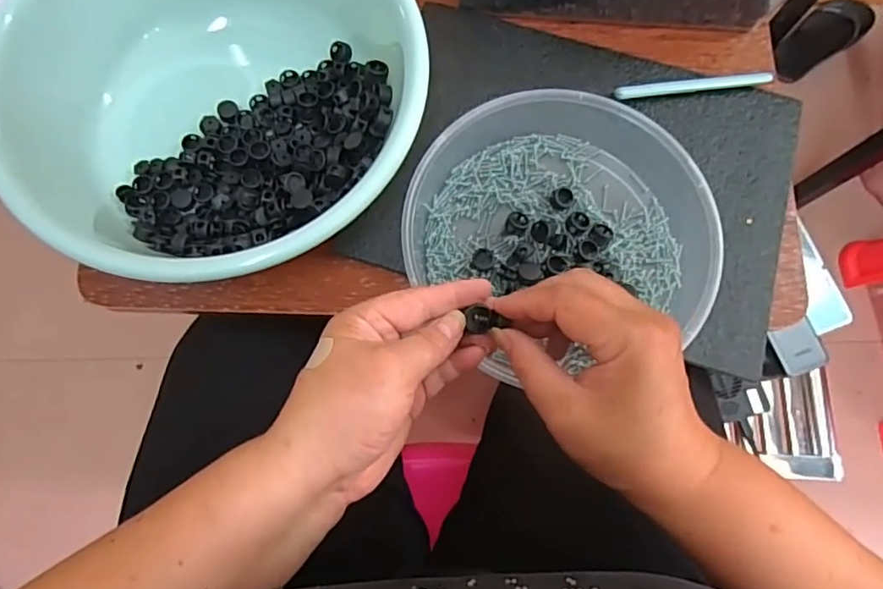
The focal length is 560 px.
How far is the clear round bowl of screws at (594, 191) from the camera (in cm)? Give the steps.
Edges: (408, 184), (723, 255)
True span: about 24.4 cm
Apparent span = sqrt((723 - 408)^2 + (255 - 184)^2) = 323 px
Depth = focal length * true span / apparent span = 560 * 24.4 / 323 = 42.3 cm
